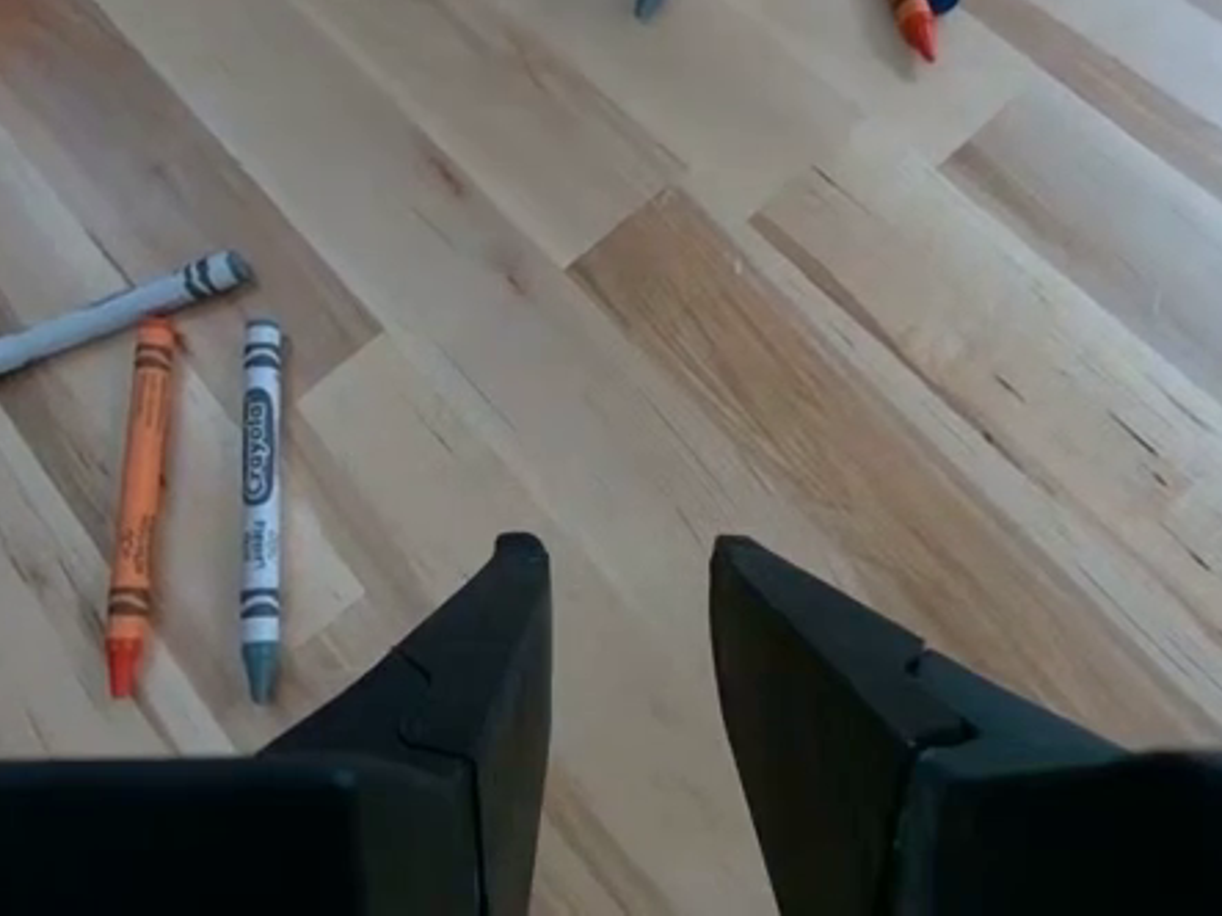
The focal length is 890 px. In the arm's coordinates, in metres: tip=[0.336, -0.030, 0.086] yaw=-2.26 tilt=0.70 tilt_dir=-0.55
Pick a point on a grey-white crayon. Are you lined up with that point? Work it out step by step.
Grey-white crayon: pixel (213, 271)
Where the gripper would land if lowered vertically: (654, 642)
Offset right in the picture ~ -0.110 m
Offset up in the picture ~ 0.092 m
Picture right, in the arm's axes = (cos(yaw), sin(yaw)) = (cos(-2.26), sin(-2.26)) = (-0.636, -0.772)
Picture up, in the arm's axes = (-sin(yaw), cos(yaw)) = (0.772, -0.636)
Move = offset right * picture right + offset up * picture up = -0.110 * (-0.636, -0.772) + 0.092 * (0.772, -0.636) = (0.141, 0.026) m
Target = tip + move = (0.336, -0.030) + (0.141, 0.026) = (0.477, -0.004) m
Distance to move = sqrt(0.141**2 + 0.026**2) = 0.143 m
Lined up (within 0.02 m)? 0.143 >= 0.02, so no
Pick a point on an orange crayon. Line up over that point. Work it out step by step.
Orange crayon: pixel (158, 337)
Where the gripper would land if lowered vertically: (654, 642)
Offset right in the picture ~ -0.123 m
Offset up in the picture ~ 0.075 m
Picture right, in the arm's axes = (cos(yaw), sin(yaw)) = (cos(-2.26), sin(-2.26)) = (-0.636, -0.772)
Picture up, in the arm's axes = (-sin(yaw), cos(yaw)) = (0.772, -0.636)
Move = offset right * picture right + offset up * picture up = -0.123 * (-0.636, -0.772) + 0.075 * (0.772, -0.636) = (0.136, 0.047) m
Target = tip + move = (0.336, -0.030) + (0.136, 0.047) = (0.472, 0.017) m
Distance to move = sqrt(0.136**2 + 0.047**2) = 0.144 m
Lined up before the move (within 0.02 m)? 0.144 >= 0.02, so no
